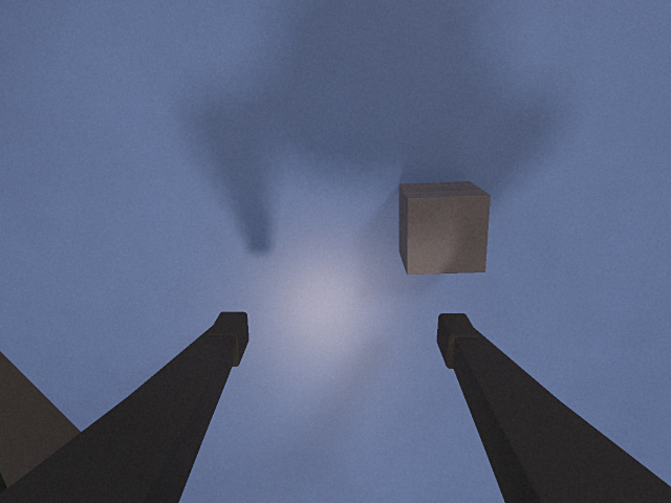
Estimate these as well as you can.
Please estimate the fingertips' distance from the cube.
46mm.
For the next grasp on point [202, 322], shift left or shift right?
Left.
fingertips—point [43, 176] distance?
128mm.
What lateral offset do the fingertips have to make up to be aligned with point [650, 71]?
Right by 104mm.
